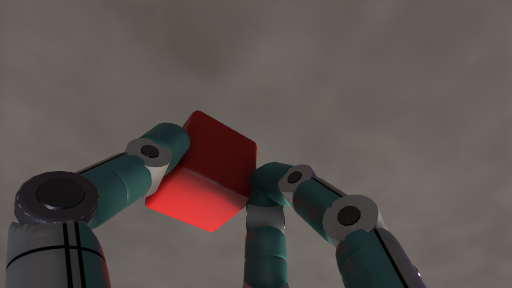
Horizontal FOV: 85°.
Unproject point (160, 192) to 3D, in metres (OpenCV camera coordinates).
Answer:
(-0.037, 0.019, 0.109)

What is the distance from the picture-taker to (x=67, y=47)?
0.732ft

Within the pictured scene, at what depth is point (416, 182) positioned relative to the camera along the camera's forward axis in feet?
0.923

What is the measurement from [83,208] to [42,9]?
225 mm

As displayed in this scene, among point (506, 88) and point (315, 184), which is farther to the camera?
point (506, 88)

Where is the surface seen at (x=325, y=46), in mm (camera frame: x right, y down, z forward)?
(54, -76, 217)

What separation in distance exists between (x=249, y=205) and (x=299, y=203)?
0.025 metres

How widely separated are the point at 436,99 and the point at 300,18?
13.6 cm

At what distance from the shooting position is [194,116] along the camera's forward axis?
0.119 m

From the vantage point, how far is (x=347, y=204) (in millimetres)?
75

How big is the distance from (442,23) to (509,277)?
0.347 metres

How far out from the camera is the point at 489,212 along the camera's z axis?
299 millimetres

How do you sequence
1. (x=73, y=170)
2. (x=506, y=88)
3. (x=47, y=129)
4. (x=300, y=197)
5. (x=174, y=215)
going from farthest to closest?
(x=73, y=170) → (x=47, y=129) → (x=506, y=88) → (x=174, y=215) → (x=300, y=197)

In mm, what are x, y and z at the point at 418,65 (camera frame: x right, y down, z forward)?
(130, -63, 223)

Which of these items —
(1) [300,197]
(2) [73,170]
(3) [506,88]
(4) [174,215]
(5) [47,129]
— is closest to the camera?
(1) [300,197]

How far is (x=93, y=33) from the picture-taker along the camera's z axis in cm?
21.7

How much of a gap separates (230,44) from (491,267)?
406mm

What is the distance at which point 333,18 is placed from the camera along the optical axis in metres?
0.207

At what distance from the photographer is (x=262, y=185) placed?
0.353ft

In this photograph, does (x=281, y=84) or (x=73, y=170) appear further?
(x=73, y=170)

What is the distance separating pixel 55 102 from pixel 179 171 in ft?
0.708

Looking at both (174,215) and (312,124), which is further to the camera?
(312,124)

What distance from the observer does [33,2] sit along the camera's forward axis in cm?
20.7
